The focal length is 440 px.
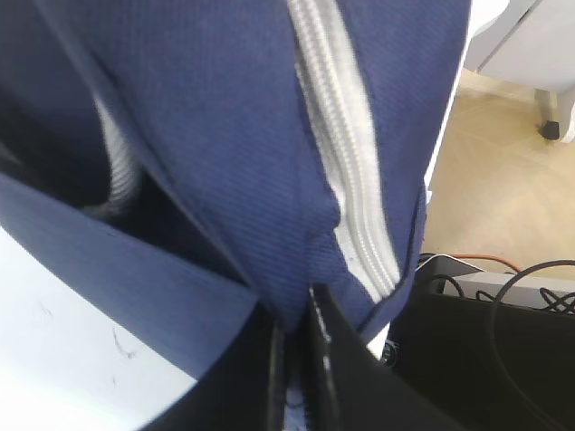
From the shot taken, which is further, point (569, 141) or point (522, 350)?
point (569, 141)

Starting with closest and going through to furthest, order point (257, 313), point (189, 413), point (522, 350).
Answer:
1. point (189, 413)
2. point (257, 313)
3. point (522, 350)

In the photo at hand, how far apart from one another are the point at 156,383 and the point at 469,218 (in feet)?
3.51

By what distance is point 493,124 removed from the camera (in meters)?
1.28

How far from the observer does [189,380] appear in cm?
27.7

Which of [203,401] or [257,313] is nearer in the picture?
[203,401]

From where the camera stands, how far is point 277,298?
0.09 metres

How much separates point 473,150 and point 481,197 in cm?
14.0

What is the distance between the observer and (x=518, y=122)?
1297mm

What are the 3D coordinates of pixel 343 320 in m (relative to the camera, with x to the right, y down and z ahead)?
(0.012, 0.023, 0.096)

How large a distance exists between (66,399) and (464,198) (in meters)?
1.12

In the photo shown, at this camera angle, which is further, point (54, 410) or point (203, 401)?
point (54, 410)

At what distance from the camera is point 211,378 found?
0.249 ft

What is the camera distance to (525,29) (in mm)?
1087

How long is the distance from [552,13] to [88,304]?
116.7 cm

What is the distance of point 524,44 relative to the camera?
1139 millimetres

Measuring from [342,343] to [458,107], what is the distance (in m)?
1.34

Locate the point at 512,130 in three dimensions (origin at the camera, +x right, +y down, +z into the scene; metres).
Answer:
(0.649, -0.244, 1.287)

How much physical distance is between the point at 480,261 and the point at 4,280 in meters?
1.10

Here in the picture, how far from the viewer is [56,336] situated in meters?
0.27

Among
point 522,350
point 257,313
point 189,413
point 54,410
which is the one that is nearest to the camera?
point 189,413

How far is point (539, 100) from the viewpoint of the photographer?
132.8cm

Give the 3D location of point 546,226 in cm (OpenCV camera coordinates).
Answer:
(69.5, 3.0, 120.9)
